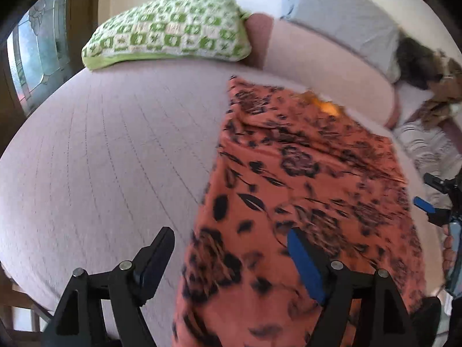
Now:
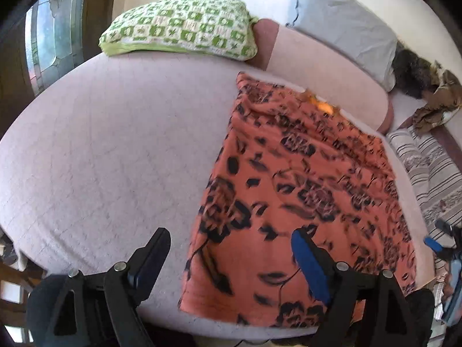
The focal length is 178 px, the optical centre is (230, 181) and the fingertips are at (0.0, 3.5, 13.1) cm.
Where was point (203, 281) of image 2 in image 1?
[191, 342]
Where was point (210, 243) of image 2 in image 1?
[196, 306]
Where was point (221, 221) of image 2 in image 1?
[207, 282]
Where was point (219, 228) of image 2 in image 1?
[205, 291]
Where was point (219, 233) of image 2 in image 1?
[206, 295]
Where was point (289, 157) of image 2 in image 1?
[290, 183]
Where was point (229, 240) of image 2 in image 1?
[217, 300]
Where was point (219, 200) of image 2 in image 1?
[204, 258]
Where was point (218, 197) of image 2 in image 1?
[202, 254]
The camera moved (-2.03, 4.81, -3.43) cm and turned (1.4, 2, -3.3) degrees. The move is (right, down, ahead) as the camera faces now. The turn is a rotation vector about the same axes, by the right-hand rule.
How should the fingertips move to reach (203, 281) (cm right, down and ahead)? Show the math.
Match in image 1: (191, 342)
Lens distortion: too large to triangulate
Depth ≈ 12.6 cm
Right of the camera ≈ -2.2 cm
Down from the camera ≈ 8.0 cm
Offset = (right, down, depth) − fingertips = (-2.2, 8.0, 12.6) − (0.0, 3.5, 13.1) = (-2.2, 4.5, -0.5) cm
Between the fingers? no
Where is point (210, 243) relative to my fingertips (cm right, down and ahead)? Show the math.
Match in image 1: (196, 306)
Lens distortion: too large to triangulate
Depth ≈ 14.8 cm
Right of the camera ≈ -1.8 cm
Down from the camera ≈ 5.3 cm
Offset = (right, down, depth) − fingertips = (-1.8, 5.3, 14.8) − (0.0, 3.5, 13.1) = (-1.8, 1.8, 1.7) cm
Between the fingers? no
